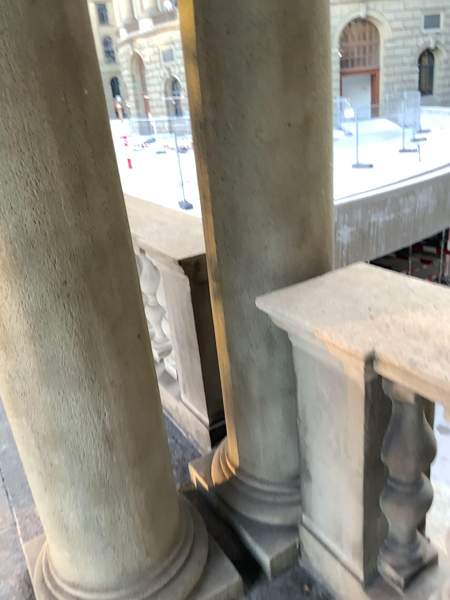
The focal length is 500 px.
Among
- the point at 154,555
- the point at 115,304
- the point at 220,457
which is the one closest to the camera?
the point at 115,304

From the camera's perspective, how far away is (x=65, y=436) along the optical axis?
4.09ft

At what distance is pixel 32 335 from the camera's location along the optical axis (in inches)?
44.9

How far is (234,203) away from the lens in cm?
140

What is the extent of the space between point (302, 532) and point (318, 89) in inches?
53.8

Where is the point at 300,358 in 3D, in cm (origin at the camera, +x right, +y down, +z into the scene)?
(21, 18, 139)

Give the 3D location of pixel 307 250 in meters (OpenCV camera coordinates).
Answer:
(0.24, -0.13, 1.46)

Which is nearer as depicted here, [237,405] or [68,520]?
[68,520]

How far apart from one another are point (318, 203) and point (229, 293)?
0.38m

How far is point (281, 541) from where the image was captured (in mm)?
1665

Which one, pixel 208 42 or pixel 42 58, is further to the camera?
pixel 208 42

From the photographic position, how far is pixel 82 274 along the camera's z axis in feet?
3.69

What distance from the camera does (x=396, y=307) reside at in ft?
3.84

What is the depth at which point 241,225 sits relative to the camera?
142 cm

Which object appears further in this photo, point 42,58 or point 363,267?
point 363,267

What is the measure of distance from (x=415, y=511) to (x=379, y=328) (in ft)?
1.88

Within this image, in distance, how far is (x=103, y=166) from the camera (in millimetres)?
1129

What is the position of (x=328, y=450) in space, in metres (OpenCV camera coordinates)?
(0.29, 0.43, 1.38)

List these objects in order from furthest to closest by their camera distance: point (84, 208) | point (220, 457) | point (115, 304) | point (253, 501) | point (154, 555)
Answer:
1. point (220, 457)
2. point (253, 501)
3. point (154, 555)
4. point (115, 304)
5. point (84, 208)

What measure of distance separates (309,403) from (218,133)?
0.79 meters

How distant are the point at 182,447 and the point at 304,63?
5.53 feet

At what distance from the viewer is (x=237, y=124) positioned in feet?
4.29

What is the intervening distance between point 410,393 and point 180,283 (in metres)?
1.07
